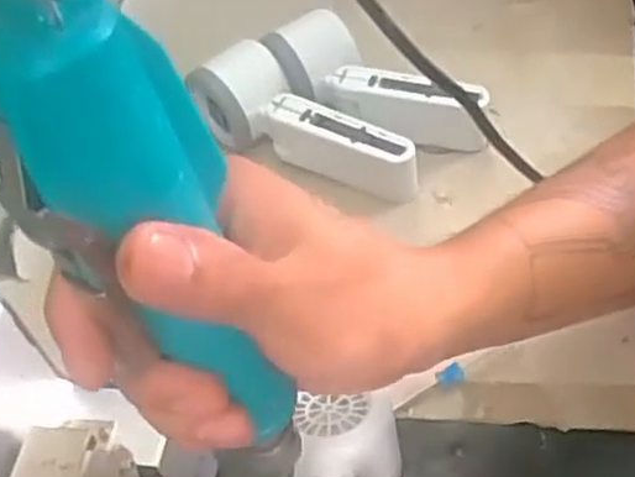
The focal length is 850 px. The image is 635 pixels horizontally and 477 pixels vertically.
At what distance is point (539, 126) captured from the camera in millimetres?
576

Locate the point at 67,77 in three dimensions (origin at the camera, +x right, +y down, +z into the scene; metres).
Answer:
(-0.053, -0.034, 0.193)

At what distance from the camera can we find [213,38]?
0.80 m

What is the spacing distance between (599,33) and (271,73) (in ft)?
0.80

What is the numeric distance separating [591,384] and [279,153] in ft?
0.84

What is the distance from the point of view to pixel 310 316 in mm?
244

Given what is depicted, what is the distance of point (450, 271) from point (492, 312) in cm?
2.3

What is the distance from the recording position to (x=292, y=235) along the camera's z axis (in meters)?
0.26

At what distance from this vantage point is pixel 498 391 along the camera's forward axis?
1.441 ft

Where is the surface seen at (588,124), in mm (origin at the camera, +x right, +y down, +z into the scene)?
(186, -78, 574)

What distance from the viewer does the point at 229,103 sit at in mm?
559

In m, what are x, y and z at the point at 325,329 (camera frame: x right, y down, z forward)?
(0.003, 0.027, 0.248)

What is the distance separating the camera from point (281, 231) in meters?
0.26

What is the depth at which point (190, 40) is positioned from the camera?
795 millimetres

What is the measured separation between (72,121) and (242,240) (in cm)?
7.3

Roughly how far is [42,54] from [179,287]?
0.200 feet

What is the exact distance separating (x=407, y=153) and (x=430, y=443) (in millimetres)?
179

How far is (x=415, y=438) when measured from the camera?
1.415 feet
